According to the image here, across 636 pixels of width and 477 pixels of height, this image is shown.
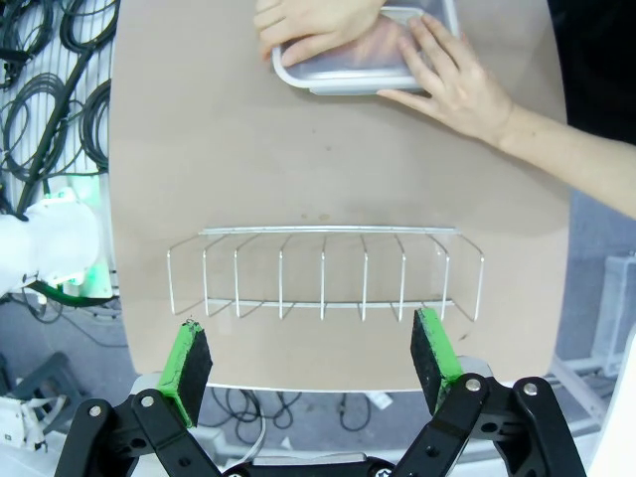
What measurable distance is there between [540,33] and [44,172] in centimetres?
88.0

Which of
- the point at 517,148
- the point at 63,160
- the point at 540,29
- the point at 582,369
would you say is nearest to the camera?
the point at 517,148

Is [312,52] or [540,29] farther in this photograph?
[540,29]

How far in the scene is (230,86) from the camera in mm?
395

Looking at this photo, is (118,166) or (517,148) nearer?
(517,148)

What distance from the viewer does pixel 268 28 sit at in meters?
0.308

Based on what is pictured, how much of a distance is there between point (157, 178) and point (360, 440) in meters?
1.457

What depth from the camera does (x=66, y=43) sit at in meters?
0.516

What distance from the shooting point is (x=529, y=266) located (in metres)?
0.397

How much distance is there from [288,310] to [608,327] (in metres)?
1.556

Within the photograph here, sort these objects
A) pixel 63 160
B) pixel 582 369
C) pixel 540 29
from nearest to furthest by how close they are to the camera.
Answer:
pixel 540 29 → pixel 63 160 → pixel 582 369

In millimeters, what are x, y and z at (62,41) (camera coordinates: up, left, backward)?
(416, 519, -513)

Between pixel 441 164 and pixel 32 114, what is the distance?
2.604 ft

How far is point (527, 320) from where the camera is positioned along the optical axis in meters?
0.407

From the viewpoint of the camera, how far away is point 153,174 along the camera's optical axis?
1.371ft

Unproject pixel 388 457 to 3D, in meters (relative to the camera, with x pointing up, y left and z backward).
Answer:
(-0.954, -0.315, -1.425)

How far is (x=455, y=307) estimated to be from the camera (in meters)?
0.412

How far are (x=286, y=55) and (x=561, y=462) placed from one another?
1.212ft

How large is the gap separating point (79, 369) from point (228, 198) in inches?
66.91

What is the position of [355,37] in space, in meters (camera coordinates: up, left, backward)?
(0.208, -0.037, -0.319)

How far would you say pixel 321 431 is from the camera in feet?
4.776

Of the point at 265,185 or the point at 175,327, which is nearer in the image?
the point at 265,185

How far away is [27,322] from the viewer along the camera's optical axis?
1.498 metres
